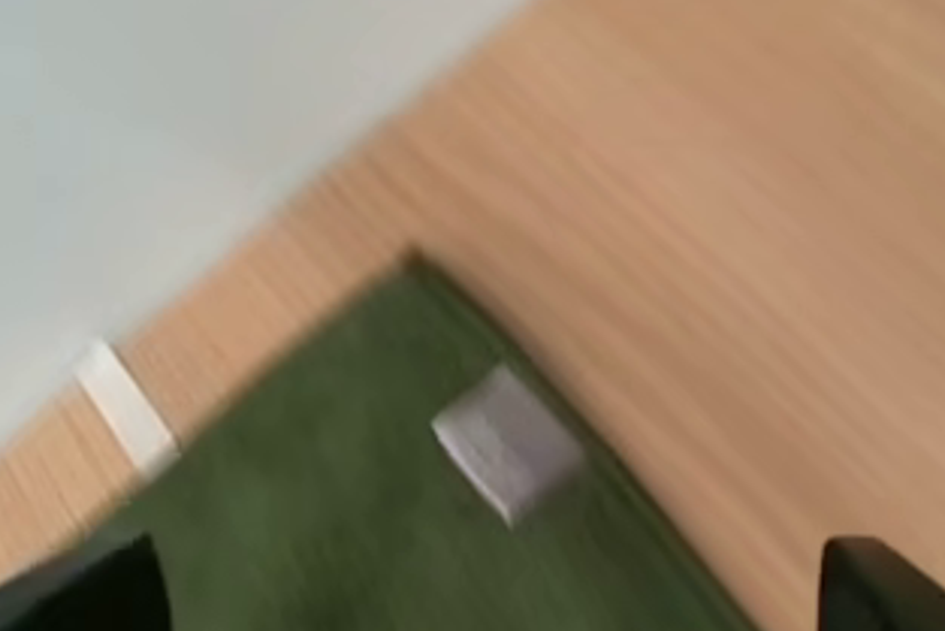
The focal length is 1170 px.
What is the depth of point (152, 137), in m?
0.316
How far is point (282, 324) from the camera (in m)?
0.341
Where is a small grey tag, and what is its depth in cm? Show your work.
Pixel: (499, 433)
Opposite edges: (468, 477), (545, 408)
Apparent size = sqrt((545 - 468)**2 + (477 - 408)**2) = 103 px
True size ~ 2.7 cm
Distance from the camera = focal length * true size / apparent size = 1170 * 2.7 / 103 = 30.7 cm
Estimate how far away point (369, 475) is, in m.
0.315
